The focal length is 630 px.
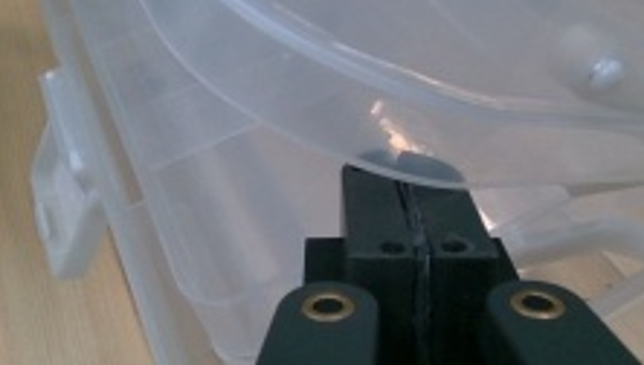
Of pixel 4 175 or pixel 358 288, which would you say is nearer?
pixel 358 288

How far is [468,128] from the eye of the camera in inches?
4.07

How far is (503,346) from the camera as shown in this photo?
0.210 feet

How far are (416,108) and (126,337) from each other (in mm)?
230

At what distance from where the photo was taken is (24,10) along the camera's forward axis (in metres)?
0.48

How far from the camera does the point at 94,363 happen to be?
28.1cm

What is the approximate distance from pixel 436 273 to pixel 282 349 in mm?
23

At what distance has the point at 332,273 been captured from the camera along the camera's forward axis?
87mm

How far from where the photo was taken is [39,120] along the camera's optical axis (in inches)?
15.46

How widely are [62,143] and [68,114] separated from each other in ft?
0.05

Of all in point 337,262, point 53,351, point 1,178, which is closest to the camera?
point 337,262

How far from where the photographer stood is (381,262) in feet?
0.26

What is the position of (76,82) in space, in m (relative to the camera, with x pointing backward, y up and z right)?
(-0.253, 0.040, -0.097)

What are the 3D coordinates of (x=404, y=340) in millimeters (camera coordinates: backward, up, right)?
(-80, -20, 10)

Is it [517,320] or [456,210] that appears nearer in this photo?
[517,320]

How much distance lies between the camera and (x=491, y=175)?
0.368ft
